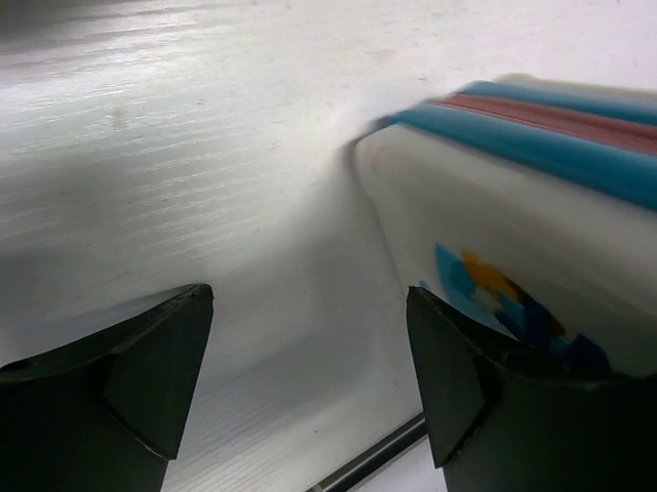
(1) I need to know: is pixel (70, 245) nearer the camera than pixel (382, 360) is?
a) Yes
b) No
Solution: a)
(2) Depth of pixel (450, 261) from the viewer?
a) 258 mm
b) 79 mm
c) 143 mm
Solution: c)
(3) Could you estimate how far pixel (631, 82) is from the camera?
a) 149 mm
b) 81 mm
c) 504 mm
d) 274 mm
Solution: d)
